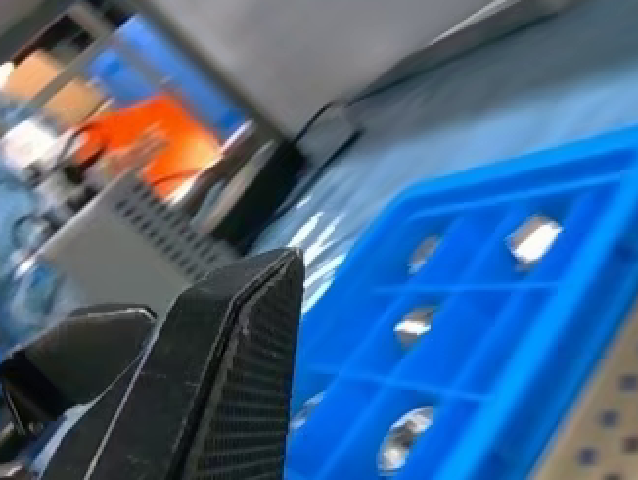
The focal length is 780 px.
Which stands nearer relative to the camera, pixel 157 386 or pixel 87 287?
pixel 157 386

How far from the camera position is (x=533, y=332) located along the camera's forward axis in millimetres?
255

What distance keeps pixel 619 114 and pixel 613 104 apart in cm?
2.0

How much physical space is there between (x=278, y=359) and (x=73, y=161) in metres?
1.198

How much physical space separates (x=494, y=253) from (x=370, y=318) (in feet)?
0.324

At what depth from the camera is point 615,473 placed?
23.9 centimetres

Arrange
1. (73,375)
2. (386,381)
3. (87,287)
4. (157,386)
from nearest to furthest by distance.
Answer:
(157,386) → (73,375) → (386,381) → (87,287)

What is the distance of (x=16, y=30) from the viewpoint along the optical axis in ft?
3.797

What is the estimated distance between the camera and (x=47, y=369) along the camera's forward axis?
241 millimetres

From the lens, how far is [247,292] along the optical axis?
3.37 inches

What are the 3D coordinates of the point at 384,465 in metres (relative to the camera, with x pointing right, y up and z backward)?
(0.028, -0.094, -0.330)

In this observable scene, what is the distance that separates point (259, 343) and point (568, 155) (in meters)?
0.284

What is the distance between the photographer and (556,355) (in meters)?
0.246

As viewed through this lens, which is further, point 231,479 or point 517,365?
point 517,365

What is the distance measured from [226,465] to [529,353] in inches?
7.58

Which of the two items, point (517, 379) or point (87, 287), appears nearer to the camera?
point (517, 379)

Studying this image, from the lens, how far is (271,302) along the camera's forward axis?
0.290ft

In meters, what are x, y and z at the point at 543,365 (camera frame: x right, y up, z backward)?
(0.071, -0.040, -0.243)

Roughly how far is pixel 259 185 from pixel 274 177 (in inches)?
1.35

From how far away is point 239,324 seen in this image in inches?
3.11

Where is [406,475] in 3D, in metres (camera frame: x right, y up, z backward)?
(0.034, -0.091, -0.305)

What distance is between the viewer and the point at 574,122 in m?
0.513

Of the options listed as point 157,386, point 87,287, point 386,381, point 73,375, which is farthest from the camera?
point 87,287
